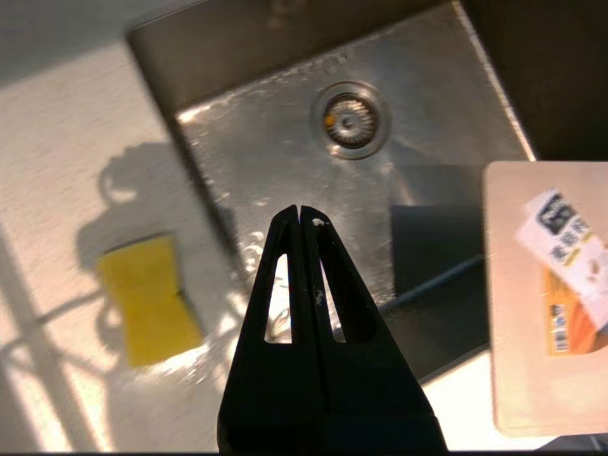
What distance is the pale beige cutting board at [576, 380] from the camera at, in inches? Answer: 14.4 in
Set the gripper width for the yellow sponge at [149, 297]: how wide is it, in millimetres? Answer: 51 mm
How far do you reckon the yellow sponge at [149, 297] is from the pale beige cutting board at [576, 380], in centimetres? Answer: 38.1 cm
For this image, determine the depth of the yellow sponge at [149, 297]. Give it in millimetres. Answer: 322 mm
